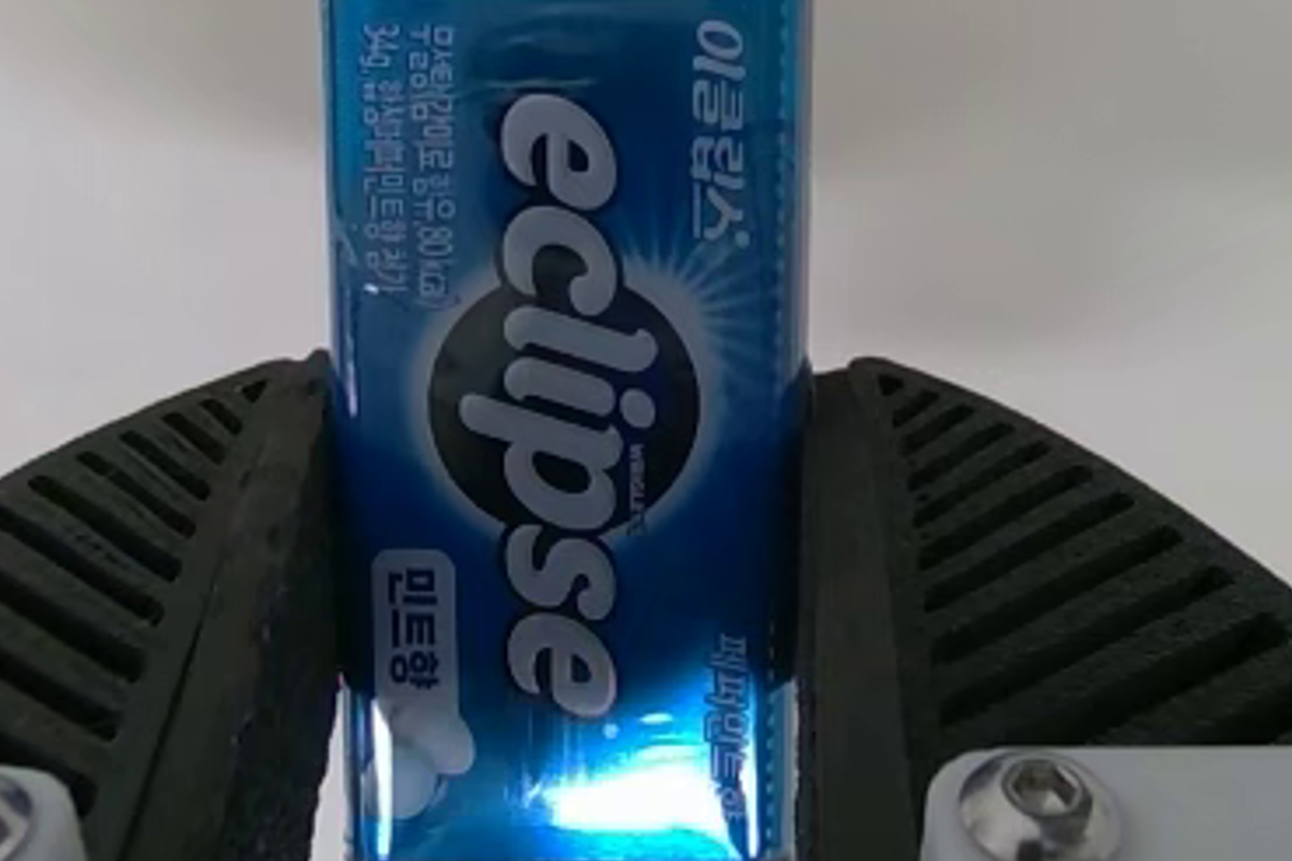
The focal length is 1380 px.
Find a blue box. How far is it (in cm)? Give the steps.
Position in the image: (568, 134)
Edge pixels: (337, 420), (800, 420)
Span in pixels = 800 - 337 = 463 px
Real span ≈ 3.5 cm
Distance = focal length × real span / span in pixels = 1380 × 3.5 / 463 = 10.4 cm
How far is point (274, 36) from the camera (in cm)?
18.9
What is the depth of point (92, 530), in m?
0.09
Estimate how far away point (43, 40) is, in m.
0.19
